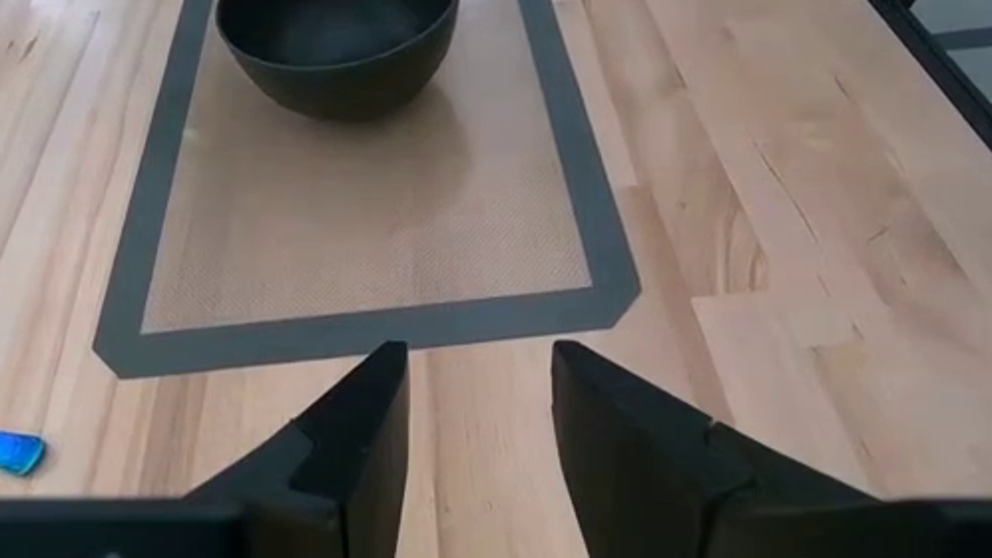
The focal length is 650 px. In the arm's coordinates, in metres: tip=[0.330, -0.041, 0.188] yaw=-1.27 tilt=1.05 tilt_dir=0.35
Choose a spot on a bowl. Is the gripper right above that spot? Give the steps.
Bowl: pixel (341, 14)
Going straight down, the gripper lands: below the image
Gap right in the image ≈ -0.082 m
Gap up in the image ≈ 0.370 m
Image right, in the arm's axes = (cos(yaw), sin(yaw)) = (cos(-1.27), sin(-1.27)) = (0.296, -0.955)
Image up, in the arm's axes = (-sin(yaw), cos(yaw)) = (0.955, 0.296)
Move = gap right × image right + gap up × image up = -0.082 × (0.296, -0.955) + 0.370 × (0.955, 0.296) = (0.329, 0.188) m
Goal = tip + move = (0.330, -0.041) + (0.329, 0.188) = (0.659, 0.147) m
Distance to move = √(0.329² + 0.188²) = 0.379 m
Lined up (within 0.02 m)? 0.379 ≥ 0.02, so no
